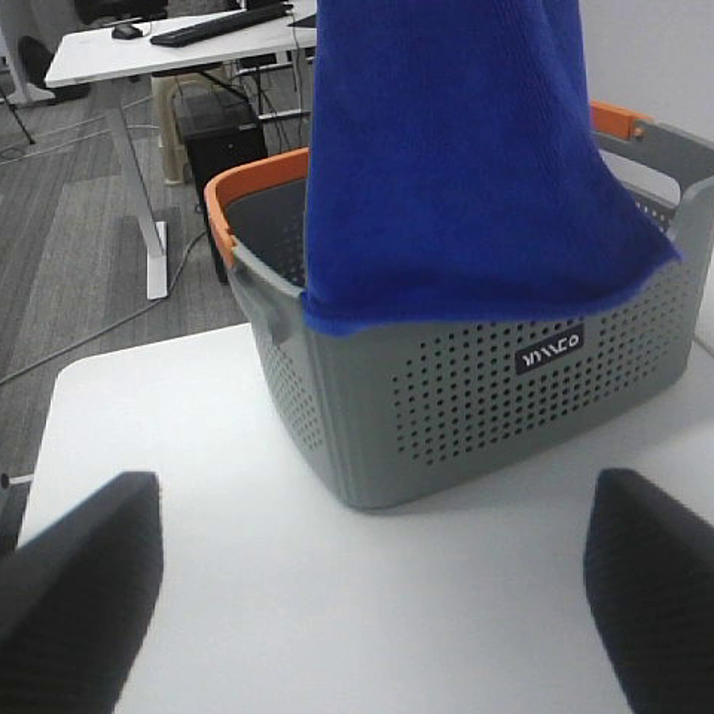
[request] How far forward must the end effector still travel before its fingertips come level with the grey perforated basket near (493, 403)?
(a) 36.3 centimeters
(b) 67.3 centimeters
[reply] a
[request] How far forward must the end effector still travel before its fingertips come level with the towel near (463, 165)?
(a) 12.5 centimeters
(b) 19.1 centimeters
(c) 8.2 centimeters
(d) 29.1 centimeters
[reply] d
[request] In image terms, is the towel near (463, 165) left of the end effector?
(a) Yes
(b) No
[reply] b
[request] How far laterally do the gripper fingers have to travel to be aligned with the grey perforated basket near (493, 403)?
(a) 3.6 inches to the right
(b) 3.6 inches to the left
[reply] a
